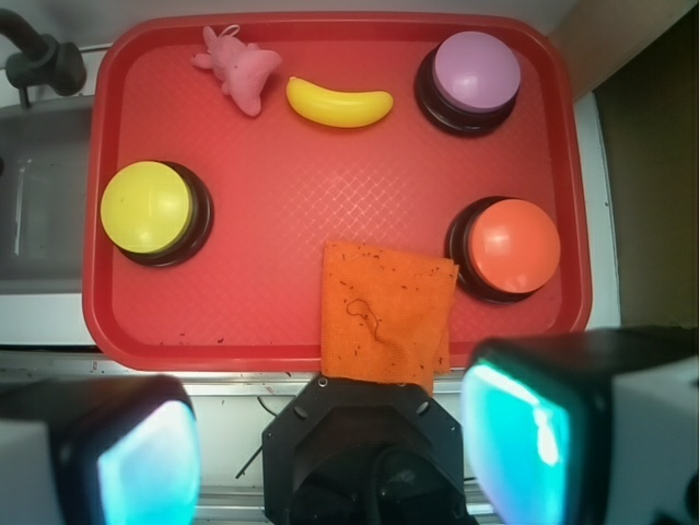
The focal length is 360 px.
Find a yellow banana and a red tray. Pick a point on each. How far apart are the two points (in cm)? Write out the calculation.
Yellow banana: at (338, 104), depth ≈ 28.7 cm
Red tray: at (272, 240), depth ≈ 29.6 cm
Gap across the image ≈ 12.1 cm
Depth gap = 29.6 - 28.7 = 0.9 cm
Distance = sqrt(gap across the image^2 + depth gap^2) = sqrt(12.1^2 + 0.9^2) = 12.1 cm
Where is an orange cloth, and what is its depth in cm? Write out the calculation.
Pixel: (385, 313)
Edges: (379, 381), (391, 250)
Size in pixels = sqrt((391 - 379)^2 + (381 - 250)^2) = 132 px
Physical size ≈ 10.0 cm
Depth = focal length * physical size / size in pixels = 360 * 10.0 / 132 = 27.3 cm
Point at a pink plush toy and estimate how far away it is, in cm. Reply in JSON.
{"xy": [240, 67], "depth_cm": 28.5}
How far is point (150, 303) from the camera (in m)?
0.29
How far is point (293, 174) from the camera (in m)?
0.30
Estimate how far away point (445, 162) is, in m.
0.31
